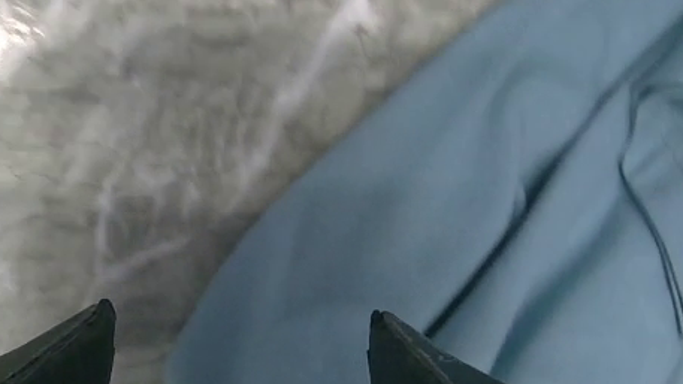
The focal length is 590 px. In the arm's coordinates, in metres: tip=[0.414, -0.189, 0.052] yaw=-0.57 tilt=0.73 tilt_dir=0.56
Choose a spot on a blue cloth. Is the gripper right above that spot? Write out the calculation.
Blue cloth: pixel (537, 203)
Where the gripper would land: (208, 287)
Offset right in the image ≈ 0.117 m
Offset up in the image ≈ 0.021 m
Image right, in the arm's axes = (cos(yaw), sin(yaw)) = (cos(-0.57), sin(-0.57)) = (0.842, -0.540)
Image up, in the arm's axes = (-sin(yaw), cos(yaw)) = (0.540, 0.842)
Move = offset right × image right + offset up × image up = 0.117 × (0.842, -0.540) + 0.021 × (0.540, 0.842) = (0.110, -0.045) m
Goal = tip + move = (0.414, -0.189) + (0.110, -0.045) = (0.524, -0.234) m
Distance to move = √(0.110² + (-0.045)²) = 0.119 m
Lined up (within 0.02 m)? 0.119 ≥ 0.02, so no
